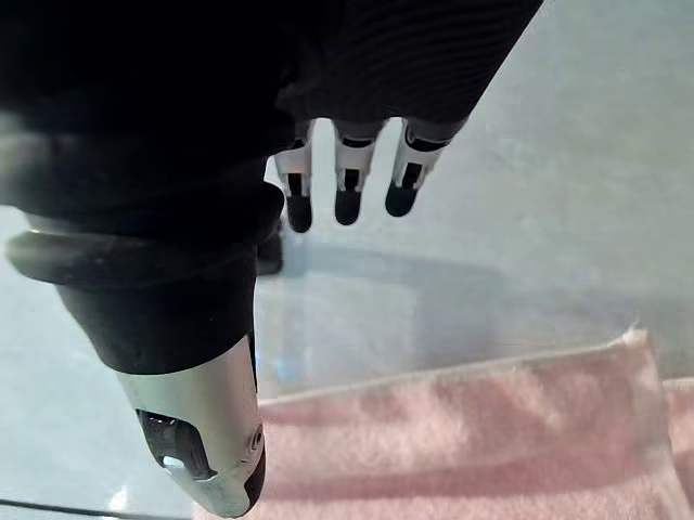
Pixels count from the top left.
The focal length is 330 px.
Give me the direct distance from the towel at pixel <476, 432> to the point at <343, 166>. Give it in cm. No need to be exact. Reply in plain English.
The real-world distance between the towel at pixel <476, 432> and the point at <343, 166> is approximately 20 cm.
What's the straight distance from the point at <541, 496> over to the point at <441, 443>? Give it in cm. No need to be exact. Reply in plain English.
A straight line from the point at <541, 496> to the point at <441, 443> would be 7 cm long.
What's the z-distance of the point at <441, 443> from the camera? Give it in cm. No need to be exact. Reply in plain English.
The depth of the point at <441, 443> is 23 cm.
Taking 30 cm as the threshold, is the towel at pixel <476, 432> beyond it from the camera?
no
Estimate how far the point at <232, 390> lies from the point at <321, 343> in the physical scene. Give it in cm. No need to be exact. Reply in plain English.
As the crow flies, the point at <321, 343> to the point at <232, 390> is 25 cm.
Please tell me the depth of the point at <232, 390> as seen from the camera. Give it in cm. No need to be exact. Reply in plain English.
The estimated depth of the point at <232, 390> from the camera is 8 cm.
